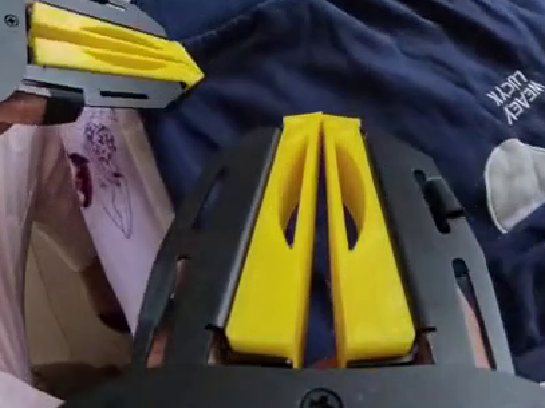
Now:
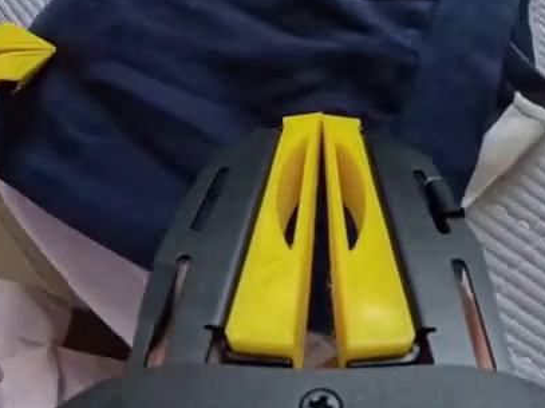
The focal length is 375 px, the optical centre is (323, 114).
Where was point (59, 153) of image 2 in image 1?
hidden
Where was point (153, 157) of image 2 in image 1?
out of view
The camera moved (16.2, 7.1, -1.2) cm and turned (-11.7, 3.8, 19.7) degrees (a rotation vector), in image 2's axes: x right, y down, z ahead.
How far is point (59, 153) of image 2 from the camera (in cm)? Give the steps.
Match in image 1: hidden, so can't triangulate
Depth ≈ 17.2 cm
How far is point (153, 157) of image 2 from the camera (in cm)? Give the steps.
Match in image 1: out of view, so can't triangulate
Depth ≈ 17.5 cm
